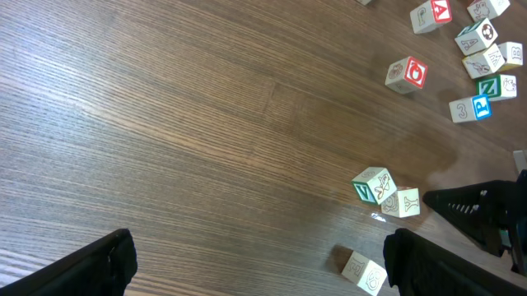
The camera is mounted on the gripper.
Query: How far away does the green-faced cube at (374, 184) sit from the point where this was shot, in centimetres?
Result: 28.4cm.
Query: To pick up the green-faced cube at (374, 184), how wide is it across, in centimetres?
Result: 3.9cm.
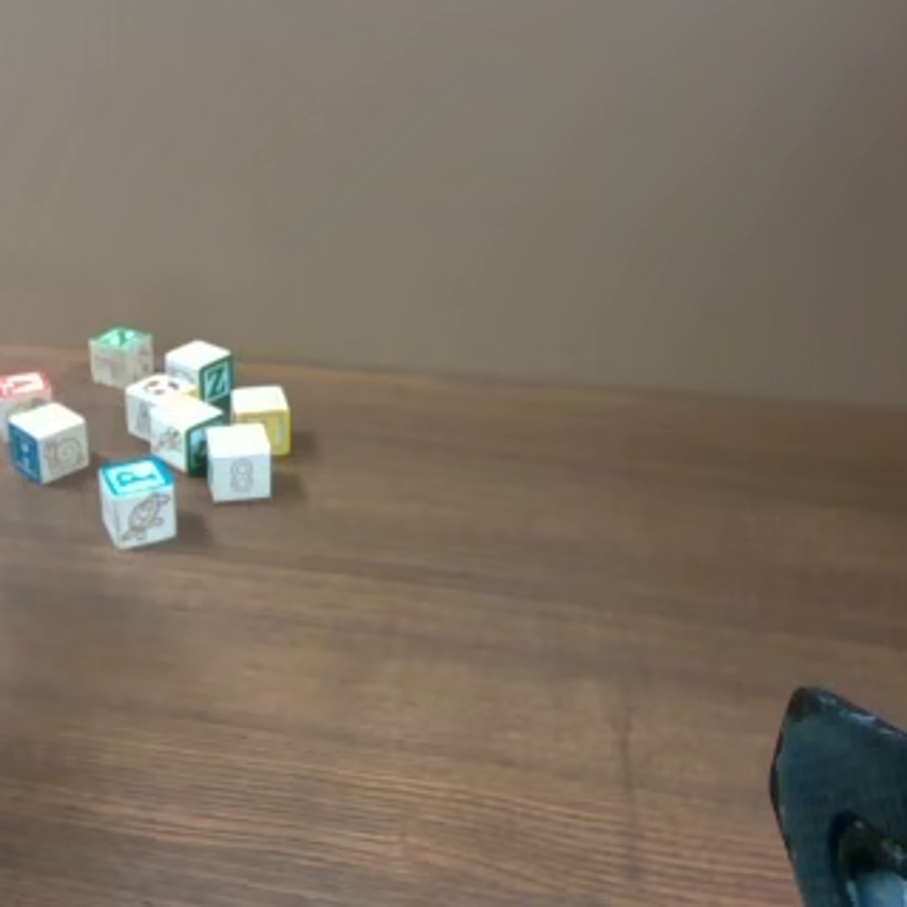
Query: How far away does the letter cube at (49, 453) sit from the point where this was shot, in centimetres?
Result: 48.2cm.
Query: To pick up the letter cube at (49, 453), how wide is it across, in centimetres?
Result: 4.0cm.
